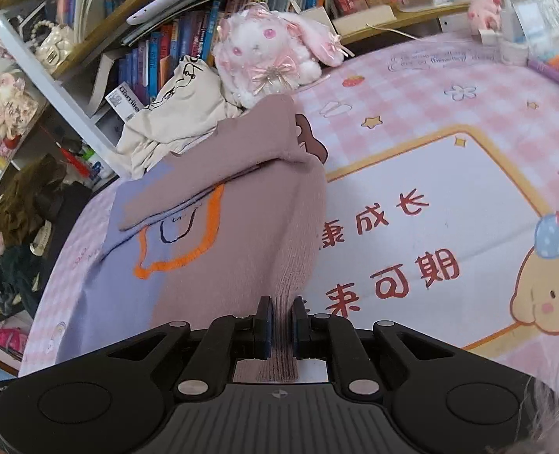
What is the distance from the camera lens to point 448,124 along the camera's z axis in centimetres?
25.1

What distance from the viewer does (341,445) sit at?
0.039 metres

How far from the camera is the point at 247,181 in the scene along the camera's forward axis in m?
0.321

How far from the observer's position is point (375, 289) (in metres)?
0.188

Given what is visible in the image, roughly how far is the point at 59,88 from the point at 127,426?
0.735m

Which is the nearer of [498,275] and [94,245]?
[498,275]

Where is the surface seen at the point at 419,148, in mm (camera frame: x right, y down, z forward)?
(134, -75, 249)

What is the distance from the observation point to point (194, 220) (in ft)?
1.069

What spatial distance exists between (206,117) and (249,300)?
41.7cm

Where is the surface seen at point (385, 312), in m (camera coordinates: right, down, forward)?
(0.069, 0.055, 0.175)

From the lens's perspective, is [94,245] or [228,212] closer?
[228,212]

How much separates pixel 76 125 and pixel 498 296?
78.1 centimetres

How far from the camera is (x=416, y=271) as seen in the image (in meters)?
0.181

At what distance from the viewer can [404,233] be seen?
204 mm

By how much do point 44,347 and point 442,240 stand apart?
600 mm

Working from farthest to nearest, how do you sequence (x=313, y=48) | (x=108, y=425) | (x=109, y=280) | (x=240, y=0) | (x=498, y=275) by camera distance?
1. (x=240, y=0)
2. (x=313, y=48)
3. (x=109, y=280)
4. (x=498, y=275)
5. (x=108, y=425)

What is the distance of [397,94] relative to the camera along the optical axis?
324 millimetres

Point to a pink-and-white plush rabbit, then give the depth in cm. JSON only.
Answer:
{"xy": [267, 55], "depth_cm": 41.2}
